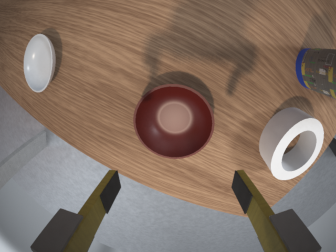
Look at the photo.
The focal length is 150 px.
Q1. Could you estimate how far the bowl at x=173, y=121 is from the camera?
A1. 20.8 centimetres

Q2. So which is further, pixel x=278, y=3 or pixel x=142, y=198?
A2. pixel x=142, y=198

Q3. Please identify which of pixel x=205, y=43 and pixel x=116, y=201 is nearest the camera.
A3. pixel x=205, y=43

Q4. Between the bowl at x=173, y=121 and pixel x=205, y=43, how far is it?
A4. 11.6 centimetres

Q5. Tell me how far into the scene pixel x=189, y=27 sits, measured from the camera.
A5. 15.5 centimetres

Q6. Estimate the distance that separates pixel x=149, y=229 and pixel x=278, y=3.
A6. 254.0 centimetres

